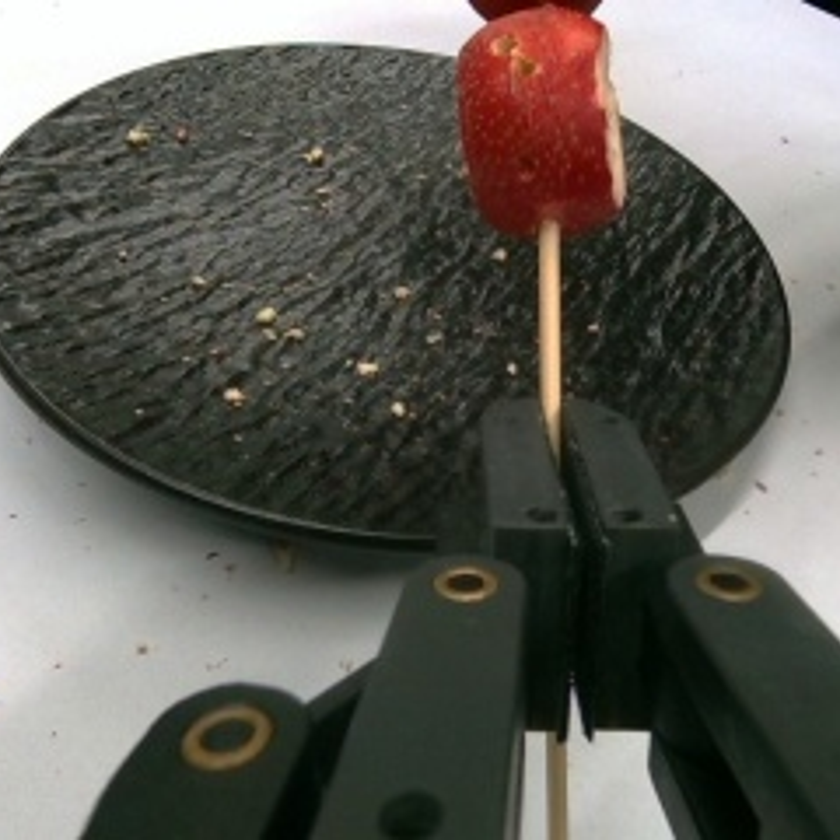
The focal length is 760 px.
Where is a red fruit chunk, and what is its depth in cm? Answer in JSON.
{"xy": [537, 106], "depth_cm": 9.6}
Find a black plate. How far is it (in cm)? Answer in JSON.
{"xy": [236, 187], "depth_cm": 21.8}
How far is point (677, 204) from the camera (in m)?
0.238
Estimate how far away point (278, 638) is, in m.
0.142
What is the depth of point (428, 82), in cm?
26.7
